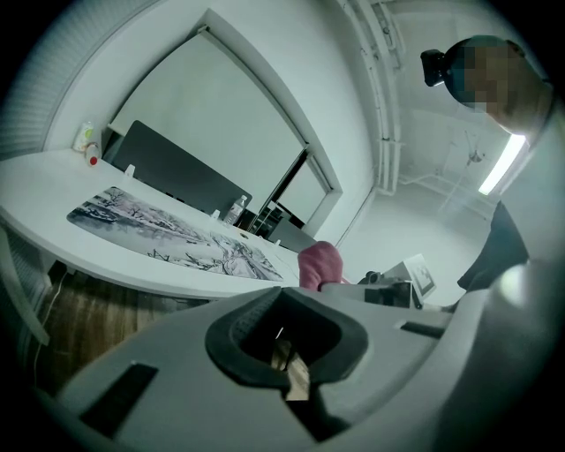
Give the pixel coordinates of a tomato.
not in this picture
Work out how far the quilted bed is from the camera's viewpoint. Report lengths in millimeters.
not visible
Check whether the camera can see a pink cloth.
yes
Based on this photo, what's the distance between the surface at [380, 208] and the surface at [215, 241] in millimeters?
3104
